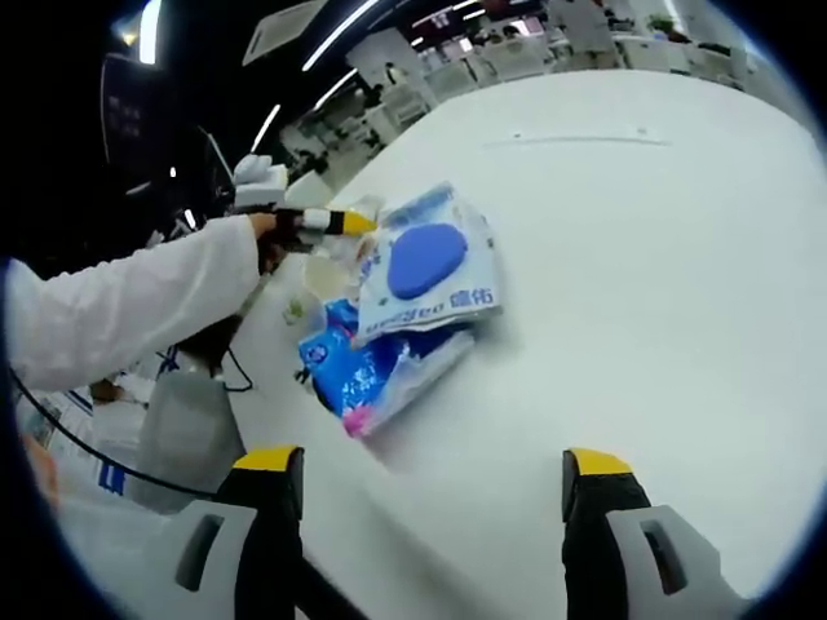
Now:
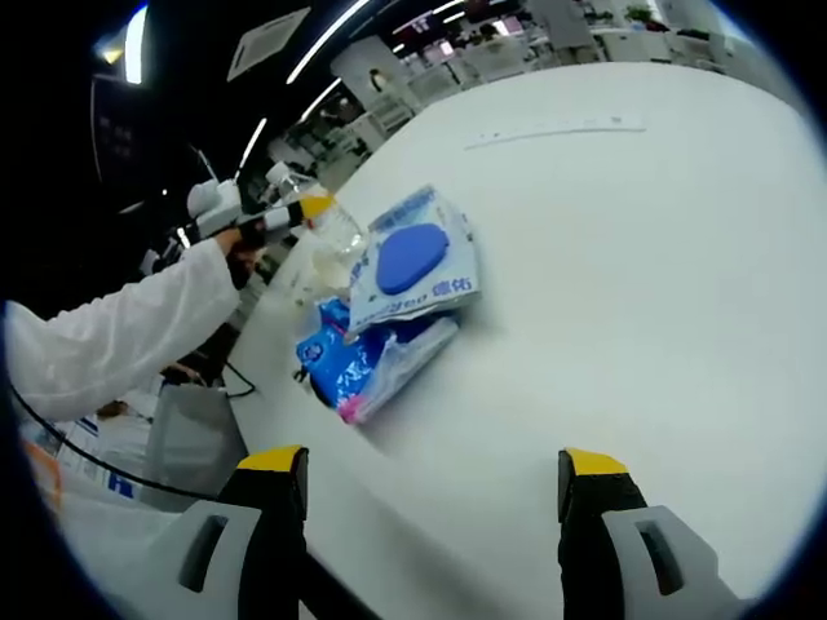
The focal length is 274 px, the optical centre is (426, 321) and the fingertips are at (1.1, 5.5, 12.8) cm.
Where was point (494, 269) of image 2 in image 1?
[514, 279]
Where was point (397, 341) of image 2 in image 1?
[410, 355]
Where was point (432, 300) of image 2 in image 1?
[449, 311]
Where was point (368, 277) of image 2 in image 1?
[379, 277]
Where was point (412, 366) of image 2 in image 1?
[424, 380]
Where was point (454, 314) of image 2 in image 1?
[471, 327]
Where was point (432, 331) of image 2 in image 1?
[447, 346]
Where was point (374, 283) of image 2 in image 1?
[385, 285]
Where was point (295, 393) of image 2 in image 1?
[296, 395]
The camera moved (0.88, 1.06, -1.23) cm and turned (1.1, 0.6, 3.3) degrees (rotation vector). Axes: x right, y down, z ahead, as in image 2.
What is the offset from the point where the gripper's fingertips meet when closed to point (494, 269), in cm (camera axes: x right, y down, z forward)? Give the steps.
Match in image 1: (514, 279)
Lens distortion: too large to triangulate
Depth ≈ 21.8 cm
Right of the camera ≈ 5.6 cm
Down from the camera ≈ -4.3 cm
From the fingertips = (right, down, depth) − fingertips = (5.6, -4.3, 21.8) − (1.1, 5.5, 12.8) = (4.5, -9.8, 9.0) cm
Would closing now pinch that exact spot? no
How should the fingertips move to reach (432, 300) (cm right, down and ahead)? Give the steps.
Match in image 1: (449, 311)
Lens distortion: small
Corrected for the turn = (449, 311) rotated by (-1.1, -0.6, -3.3) degrees = (446, 315)
Disparity in y = 315 − 300 = 15 px
Pixels from centre = 315 − 321 = -6 px
Depth = (focal length × move down − pixels from centre × move ahead) ÷ disparity = (274 × 1.06 − (-6) × (-1.23)) ÷ 15 = (290.44 − 7.38) ÷ 15 = 283.06 ÷ 15 = 18.9 cm
Right of the camera = (x − centre x) × depth ÷ focal length = (432 − 426) × 18.9 ÷ 274 = 0.4 cm
Down from the camera = (y − centre y) × depth ÷ focal length = (300 − 321) × 18.9 ÷ 274 = -1.4 cm
From the fingertips = (right, down, depth) − fingertips = (0.4, -1.4, 18.9) − (1.1, 5.5, 12.8) = (-0.7, -6.9, 6.1) cm
Would closing now pinch that exact spot? no
